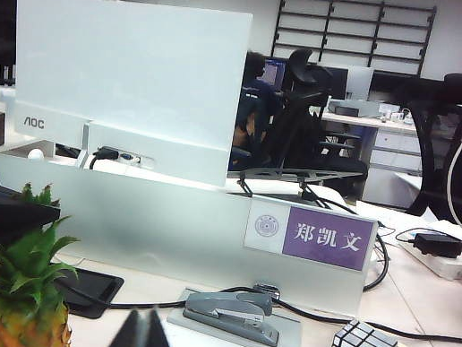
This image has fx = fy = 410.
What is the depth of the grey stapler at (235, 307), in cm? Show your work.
Real size ~ 5.7 cm
Edges: (228, 332), (241, 292)
Size in the image = sqrt((241 - 228)**2 + (332 - 292)**2) = 42 px
Depth = focal length * real size / size in the image = 410 * 5.7 / 42 = 55.6 cm
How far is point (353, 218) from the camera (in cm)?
59.8
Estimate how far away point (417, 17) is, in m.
5.76
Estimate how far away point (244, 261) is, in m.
0.65
